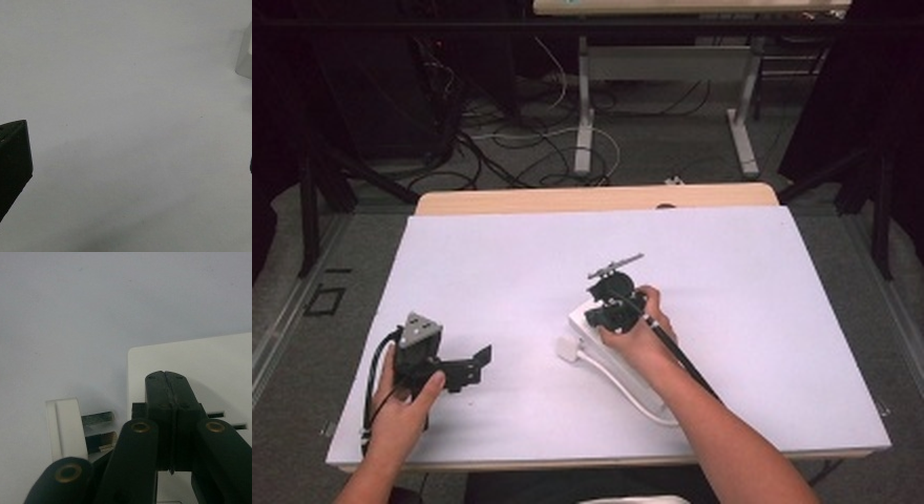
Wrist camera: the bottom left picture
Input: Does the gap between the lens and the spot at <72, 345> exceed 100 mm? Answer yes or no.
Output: Yes.
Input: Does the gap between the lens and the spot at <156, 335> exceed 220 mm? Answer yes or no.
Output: No.
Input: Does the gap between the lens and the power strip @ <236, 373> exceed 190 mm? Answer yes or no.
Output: No.
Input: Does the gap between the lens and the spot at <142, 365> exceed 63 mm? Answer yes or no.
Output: Yes.
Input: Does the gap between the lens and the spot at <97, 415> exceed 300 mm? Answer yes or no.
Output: No.
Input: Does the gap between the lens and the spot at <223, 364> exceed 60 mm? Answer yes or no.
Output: Yes.
